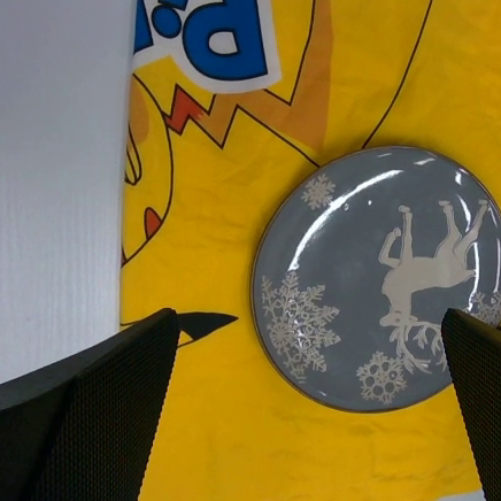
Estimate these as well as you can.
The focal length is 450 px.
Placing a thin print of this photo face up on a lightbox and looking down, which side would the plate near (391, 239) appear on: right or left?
right
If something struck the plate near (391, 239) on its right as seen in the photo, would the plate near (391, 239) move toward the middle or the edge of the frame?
the middle
